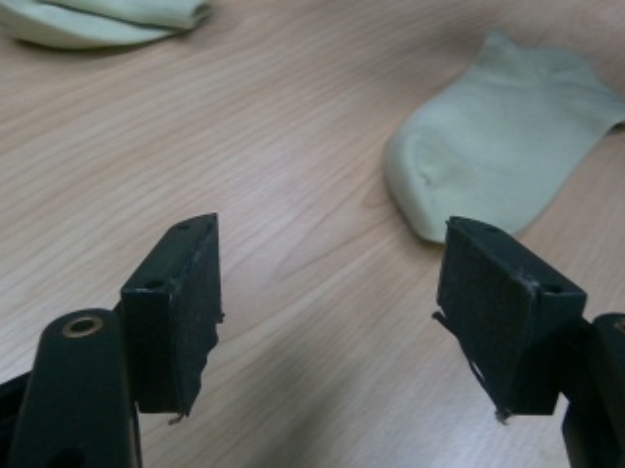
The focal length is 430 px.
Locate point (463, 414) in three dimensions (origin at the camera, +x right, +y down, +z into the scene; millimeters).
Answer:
(46, 55, 131)

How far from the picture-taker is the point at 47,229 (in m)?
0.14

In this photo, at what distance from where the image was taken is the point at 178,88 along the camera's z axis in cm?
19.3

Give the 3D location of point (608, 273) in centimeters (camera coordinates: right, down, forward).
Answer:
(12.0, 1.6, 17.6)

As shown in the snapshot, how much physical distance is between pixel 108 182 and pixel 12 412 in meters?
0.11

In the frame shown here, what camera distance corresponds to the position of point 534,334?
7.3cm

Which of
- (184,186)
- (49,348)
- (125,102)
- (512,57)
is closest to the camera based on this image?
(49,348)

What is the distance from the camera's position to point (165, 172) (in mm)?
163

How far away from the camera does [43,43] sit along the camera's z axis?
0.19m

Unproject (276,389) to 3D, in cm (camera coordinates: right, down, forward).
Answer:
(-1.1, 4.6, 12.4)

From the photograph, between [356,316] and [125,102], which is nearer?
[356,316]

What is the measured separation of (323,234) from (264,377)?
5.8cm

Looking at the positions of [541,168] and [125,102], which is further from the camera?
[541,168]

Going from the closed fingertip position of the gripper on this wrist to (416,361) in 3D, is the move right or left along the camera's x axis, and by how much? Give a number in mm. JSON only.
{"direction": "right", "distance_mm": 29}

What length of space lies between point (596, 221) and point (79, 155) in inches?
8.70

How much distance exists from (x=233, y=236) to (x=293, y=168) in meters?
0.04

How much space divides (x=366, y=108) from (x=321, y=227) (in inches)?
3.15

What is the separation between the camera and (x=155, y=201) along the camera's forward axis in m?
0.15

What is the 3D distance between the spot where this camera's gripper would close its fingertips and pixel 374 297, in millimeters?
41

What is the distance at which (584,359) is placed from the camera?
0.230 feet

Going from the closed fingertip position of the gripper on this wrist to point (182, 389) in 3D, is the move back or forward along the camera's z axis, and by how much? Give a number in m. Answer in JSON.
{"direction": "back", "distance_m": 0.041}

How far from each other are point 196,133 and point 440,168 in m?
0.10

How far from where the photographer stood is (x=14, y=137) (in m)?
0.16

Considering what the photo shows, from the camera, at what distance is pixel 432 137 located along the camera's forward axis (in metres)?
0.18

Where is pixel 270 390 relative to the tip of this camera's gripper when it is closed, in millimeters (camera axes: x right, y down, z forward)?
(-17, 38, 10)

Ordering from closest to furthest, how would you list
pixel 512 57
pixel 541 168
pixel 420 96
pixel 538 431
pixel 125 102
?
pixel 538 431
pixel 125 102
pixel 541 168
pixel 420 96
pixel 512 57

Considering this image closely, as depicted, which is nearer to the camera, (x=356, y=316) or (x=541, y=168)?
(x=356, y=316)
